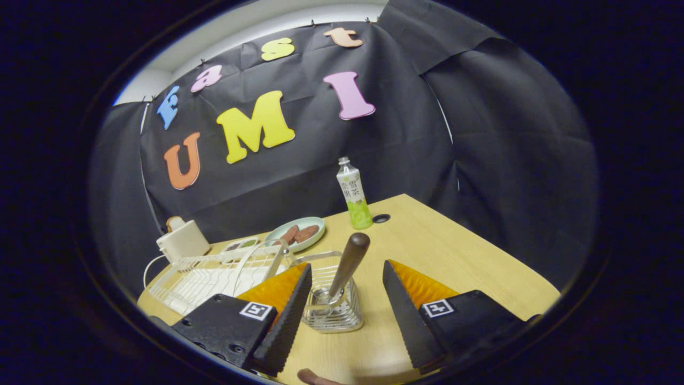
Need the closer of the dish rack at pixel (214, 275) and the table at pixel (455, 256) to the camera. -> The nearer one is the table.
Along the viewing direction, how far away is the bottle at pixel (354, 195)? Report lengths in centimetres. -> 44 centimetres, roughly.
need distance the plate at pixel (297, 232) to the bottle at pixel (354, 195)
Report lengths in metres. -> It comes to 0.23 metres.
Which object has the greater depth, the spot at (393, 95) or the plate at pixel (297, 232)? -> The spot at (393, 95), I'd say.
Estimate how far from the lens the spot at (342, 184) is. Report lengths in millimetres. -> I'd estimate 439 millimetres.
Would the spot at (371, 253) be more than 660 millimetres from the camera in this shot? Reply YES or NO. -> NO
